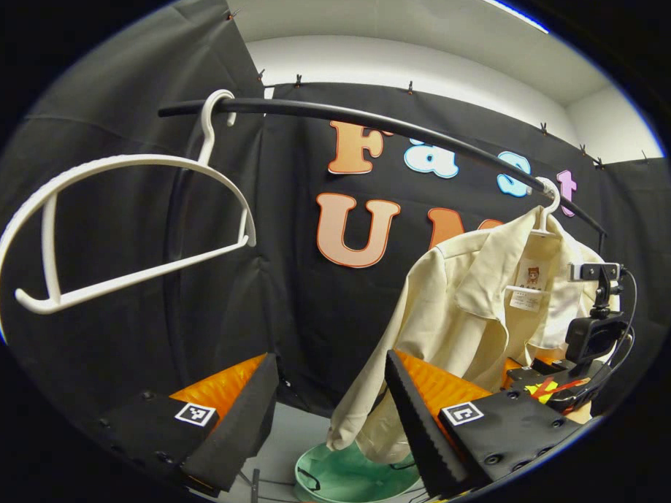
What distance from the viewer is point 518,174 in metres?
0.22

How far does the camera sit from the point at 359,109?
919 millimetres

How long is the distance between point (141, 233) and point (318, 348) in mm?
907

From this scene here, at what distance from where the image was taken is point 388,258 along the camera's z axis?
91.4 centimetres

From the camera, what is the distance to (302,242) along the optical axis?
1013mm

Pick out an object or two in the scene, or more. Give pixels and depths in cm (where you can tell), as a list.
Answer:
- black rail (375,123): 19.3 cm
- shirt (472,312): 28.6 cm
- green hamper (346,481)
- empty white hanger (120,217)

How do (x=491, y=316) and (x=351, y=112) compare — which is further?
(x=491, y=316)

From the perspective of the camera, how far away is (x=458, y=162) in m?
0.83

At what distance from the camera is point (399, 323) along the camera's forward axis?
372mm

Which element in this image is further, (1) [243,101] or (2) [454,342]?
(2) [454,342]

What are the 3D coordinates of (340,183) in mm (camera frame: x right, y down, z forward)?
(22, -319, 931)

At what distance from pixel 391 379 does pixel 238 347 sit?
3.072 ft

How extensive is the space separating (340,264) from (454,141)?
0.78m

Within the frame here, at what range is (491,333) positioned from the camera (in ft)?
0.90

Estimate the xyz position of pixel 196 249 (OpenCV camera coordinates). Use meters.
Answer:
(-0.442, -0.008, 0.647)

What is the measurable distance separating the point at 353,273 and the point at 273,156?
0.69 m

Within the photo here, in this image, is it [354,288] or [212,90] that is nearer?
[212,90]

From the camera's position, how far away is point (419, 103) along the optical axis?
867 mm
